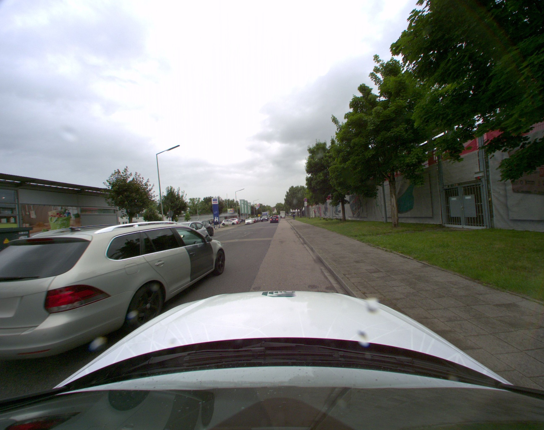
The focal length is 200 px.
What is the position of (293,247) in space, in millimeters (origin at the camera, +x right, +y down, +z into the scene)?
(798, 1540, 9450)

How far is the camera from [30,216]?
13508 mm

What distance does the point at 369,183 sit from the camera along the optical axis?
12.7m

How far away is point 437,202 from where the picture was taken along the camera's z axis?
11294mm

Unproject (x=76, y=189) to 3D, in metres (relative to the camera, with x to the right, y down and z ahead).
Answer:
(-16.21, -1.98, 16.57)

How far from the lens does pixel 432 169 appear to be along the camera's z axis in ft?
37.6

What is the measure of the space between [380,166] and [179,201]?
80.7ft

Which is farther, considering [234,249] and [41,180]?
[41,180]

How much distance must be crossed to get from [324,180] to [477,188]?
11.9m

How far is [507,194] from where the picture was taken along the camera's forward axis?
7.77 meters

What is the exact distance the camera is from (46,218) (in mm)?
14417

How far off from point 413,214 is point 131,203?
21913 mm

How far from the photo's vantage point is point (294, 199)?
63229 mm

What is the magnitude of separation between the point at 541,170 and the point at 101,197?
27.9m

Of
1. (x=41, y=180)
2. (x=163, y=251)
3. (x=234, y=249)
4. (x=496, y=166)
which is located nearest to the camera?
(x=163, y=251)

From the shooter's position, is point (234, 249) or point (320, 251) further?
point (234, 249)

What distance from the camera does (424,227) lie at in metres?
11.0

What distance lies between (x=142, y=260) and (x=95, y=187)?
19.3 meters

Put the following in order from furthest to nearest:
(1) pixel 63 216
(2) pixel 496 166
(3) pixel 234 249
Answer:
(1) pixel 63 216 > (3) pixel 234 249 > (2) pixel 496 166

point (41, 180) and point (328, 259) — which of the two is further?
point (41, 180)

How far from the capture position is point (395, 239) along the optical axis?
795 cm

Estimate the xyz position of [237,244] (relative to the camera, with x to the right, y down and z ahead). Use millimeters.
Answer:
(-2118, 1661, 11240)

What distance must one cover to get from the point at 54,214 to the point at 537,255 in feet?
79.4
